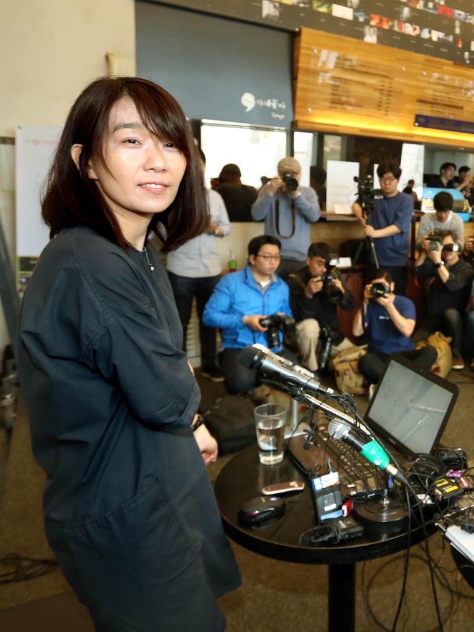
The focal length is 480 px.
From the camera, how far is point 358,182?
364 cm

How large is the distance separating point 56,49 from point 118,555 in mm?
3349

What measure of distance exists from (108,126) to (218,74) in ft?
10.7

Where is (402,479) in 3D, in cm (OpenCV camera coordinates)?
(30, 30, 87)

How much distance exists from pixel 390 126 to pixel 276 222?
6.33 feet

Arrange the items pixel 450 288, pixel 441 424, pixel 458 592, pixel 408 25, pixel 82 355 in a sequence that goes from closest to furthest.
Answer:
pixel 82 355, pixel 441 424, pixel 458 592, pixel 450 288, pixel 408 25

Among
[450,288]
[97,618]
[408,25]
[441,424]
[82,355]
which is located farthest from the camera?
[408,25]

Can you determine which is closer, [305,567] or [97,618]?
[97,618]

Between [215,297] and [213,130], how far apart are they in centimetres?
161

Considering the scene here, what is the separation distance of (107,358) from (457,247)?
3.46 meters

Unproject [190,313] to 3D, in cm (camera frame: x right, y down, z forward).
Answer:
(-33, -2, 340)

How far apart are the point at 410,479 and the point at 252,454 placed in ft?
1.44

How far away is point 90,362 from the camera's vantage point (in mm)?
707

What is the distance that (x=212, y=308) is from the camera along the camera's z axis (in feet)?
8.95

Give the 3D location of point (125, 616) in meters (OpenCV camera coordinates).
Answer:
(-0.19, 0.51, 0.81)

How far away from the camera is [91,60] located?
3242 mm

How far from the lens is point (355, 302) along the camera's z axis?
3508 mm

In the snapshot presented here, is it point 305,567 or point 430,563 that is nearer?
point 430,563

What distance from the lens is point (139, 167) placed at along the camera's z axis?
0.79 metres

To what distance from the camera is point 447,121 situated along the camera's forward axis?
4887 mm

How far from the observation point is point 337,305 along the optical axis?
317cm

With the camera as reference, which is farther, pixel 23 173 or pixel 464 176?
pixel 464 176

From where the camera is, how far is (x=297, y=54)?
12.7 feet
